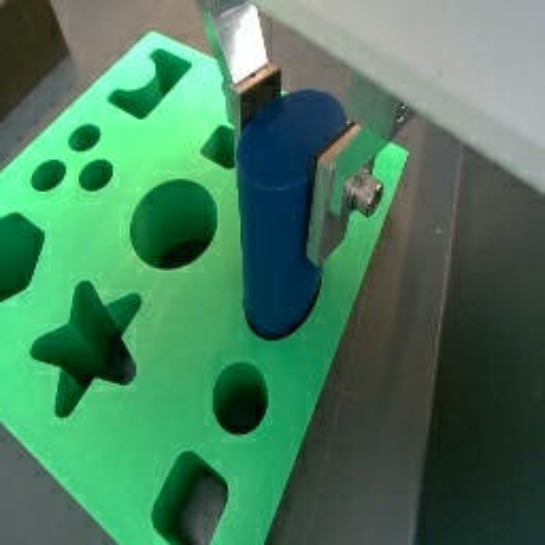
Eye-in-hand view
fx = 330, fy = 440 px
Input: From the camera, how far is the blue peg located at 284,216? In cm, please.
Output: around 12.4 cm
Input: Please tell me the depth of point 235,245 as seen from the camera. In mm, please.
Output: around 195 mm
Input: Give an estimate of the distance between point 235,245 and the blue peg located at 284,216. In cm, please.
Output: around 7.5 cm
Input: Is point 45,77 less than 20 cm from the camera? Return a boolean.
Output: false
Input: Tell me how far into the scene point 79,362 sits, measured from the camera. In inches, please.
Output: around 7.6 in
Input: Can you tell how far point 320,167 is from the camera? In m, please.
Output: around 0.109 m
